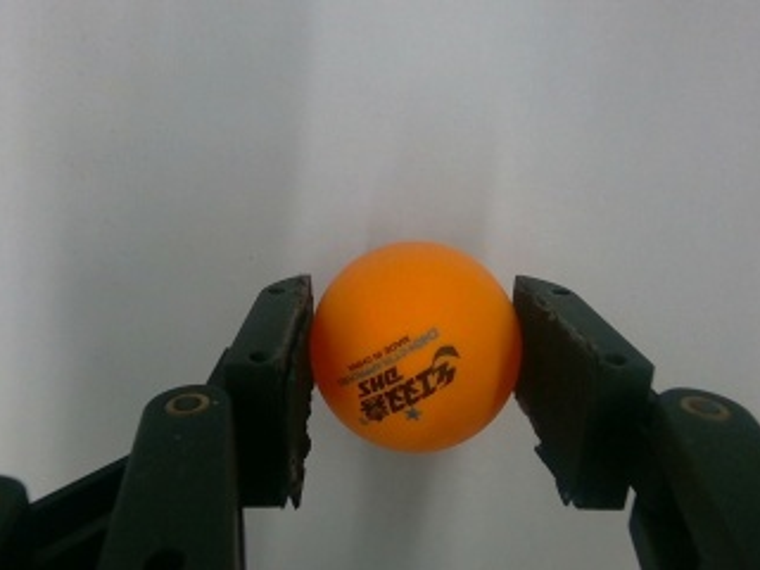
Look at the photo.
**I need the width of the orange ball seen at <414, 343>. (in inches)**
It measures about 1.3 in.

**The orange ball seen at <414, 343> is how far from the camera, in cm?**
I'd say 7.3 cm.

